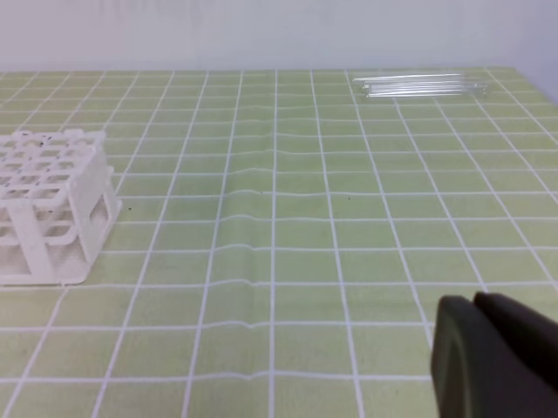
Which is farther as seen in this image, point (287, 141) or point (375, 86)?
point (375, 86)

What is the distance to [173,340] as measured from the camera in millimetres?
319

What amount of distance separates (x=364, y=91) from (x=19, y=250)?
1.499 feet

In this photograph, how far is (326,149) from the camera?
1.752 ft

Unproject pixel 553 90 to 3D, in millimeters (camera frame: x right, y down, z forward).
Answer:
(395, -187, 745)

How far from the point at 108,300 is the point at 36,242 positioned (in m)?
0.059

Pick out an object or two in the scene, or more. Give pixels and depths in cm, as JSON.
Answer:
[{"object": "holder", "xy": [53, 204], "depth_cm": 33.0}]

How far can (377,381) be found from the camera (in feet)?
0.957

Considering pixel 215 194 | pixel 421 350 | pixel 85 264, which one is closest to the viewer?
pixel 421 350

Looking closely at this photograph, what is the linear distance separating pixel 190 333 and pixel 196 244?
3.67 inches

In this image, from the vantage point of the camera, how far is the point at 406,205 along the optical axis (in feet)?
1.455

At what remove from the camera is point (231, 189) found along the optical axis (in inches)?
18.43

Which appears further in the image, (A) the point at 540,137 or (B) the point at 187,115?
(B) the point at 187,115

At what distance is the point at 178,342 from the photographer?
12.48 inches

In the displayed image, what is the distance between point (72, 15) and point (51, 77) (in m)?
0.088

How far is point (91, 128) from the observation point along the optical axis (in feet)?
1.914

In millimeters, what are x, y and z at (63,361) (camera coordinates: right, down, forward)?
(-118, 79, 306)

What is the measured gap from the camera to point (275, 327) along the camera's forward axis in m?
0.326
